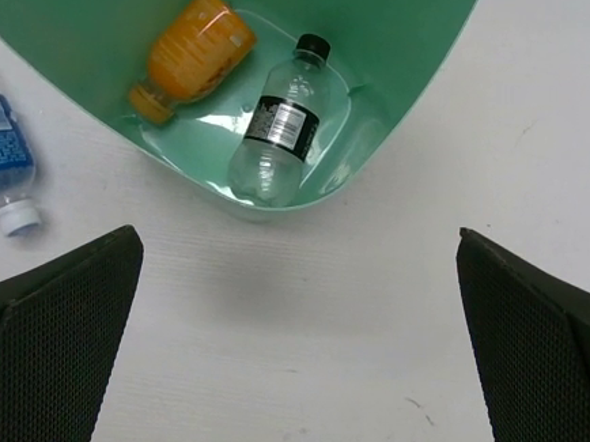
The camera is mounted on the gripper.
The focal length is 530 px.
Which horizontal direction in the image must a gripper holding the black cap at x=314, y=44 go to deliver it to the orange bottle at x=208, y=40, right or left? left
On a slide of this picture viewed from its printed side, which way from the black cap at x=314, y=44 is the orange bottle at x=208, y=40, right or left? left
